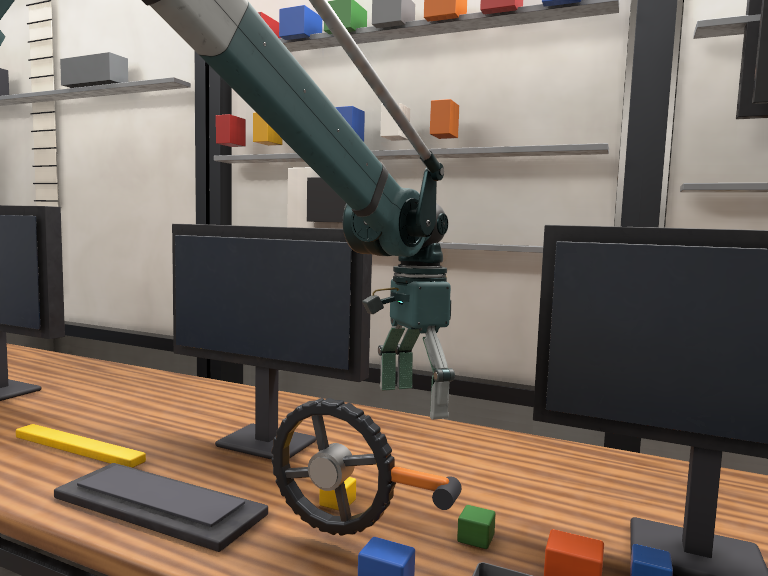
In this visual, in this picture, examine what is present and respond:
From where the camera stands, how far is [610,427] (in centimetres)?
101.7

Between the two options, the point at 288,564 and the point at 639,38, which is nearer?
the point at 288,564

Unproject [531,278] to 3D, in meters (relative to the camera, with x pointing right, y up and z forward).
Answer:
(0.519, 0.033, 1.938)

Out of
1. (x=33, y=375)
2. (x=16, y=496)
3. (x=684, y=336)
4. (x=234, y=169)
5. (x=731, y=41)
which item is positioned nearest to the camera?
(x=684, y=336)

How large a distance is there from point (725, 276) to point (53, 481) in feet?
4.646

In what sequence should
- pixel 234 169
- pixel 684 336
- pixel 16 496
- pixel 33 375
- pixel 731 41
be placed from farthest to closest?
pixel 234 169
pixel 33 375
pixel 731 41
pixel 16 496
pixel 684 336

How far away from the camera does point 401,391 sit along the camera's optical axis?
11.133 ft

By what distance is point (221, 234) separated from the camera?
1429 millimetres

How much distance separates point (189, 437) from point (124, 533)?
47.6cm

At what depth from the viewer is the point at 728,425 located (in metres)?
0.926

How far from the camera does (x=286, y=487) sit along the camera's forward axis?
3.386 ft

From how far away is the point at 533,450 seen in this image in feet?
4.876

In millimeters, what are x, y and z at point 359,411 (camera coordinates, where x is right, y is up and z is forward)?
(-43, -218, 971)

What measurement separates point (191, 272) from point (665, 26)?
5.141ft

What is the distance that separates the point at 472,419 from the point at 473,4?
2196mm

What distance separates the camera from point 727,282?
90.8cm

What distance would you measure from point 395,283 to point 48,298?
1.258 m

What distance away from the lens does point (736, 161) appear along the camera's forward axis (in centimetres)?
166.2

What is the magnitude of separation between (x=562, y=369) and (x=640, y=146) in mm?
1024

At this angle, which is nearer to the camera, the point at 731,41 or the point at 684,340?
the point at 684,340

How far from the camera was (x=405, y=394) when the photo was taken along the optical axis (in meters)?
3.384

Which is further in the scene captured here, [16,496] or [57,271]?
[57,271]

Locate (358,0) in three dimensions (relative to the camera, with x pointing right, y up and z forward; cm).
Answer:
(-9.8, 110.2, 211.0)
